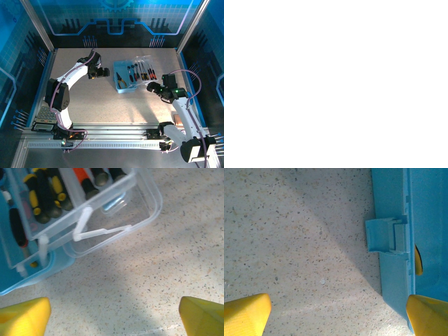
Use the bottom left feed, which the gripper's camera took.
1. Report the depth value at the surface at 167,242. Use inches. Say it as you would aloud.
nine inches
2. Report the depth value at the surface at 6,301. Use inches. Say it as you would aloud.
thirteen inches
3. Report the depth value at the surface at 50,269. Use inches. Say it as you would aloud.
eight inches
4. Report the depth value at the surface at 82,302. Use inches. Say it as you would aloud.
ten inches
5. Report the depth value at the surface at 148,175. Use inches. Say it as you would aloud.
nine inches
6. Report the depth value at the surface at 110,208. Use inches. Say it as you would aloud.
ten inches
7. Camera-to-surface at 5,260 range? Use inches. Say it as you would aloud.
eleven inches
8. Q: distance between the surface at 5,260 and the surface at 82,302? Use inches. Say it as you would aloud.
seven inches
